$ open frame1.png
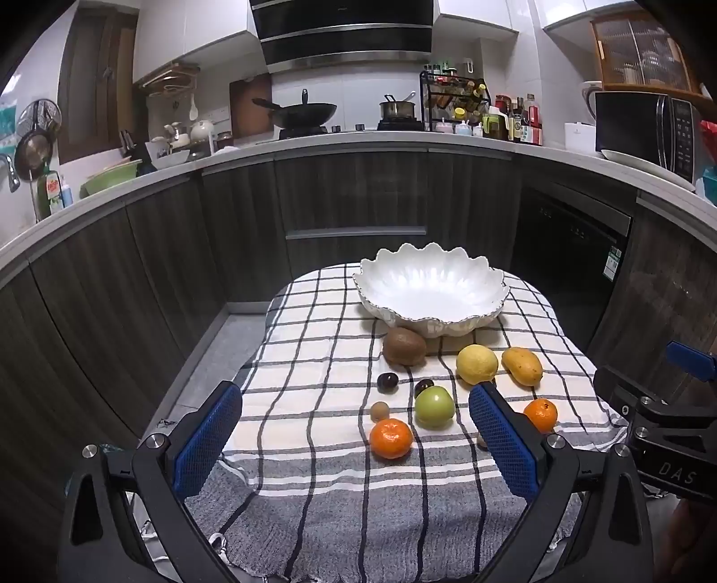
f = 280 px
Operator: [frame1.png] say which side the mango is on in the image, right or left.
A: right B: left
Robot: A: right
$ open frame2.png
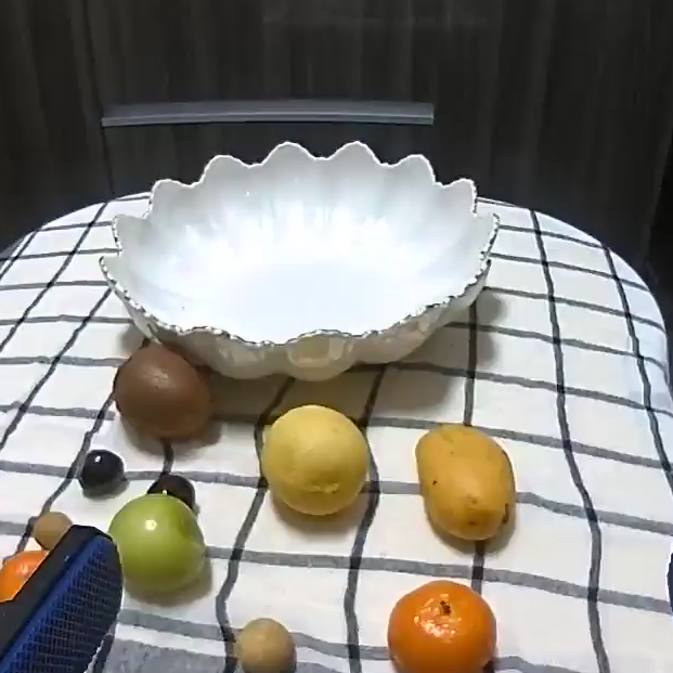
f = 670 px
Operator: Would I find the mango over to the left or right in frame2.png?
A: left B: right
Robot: B: right
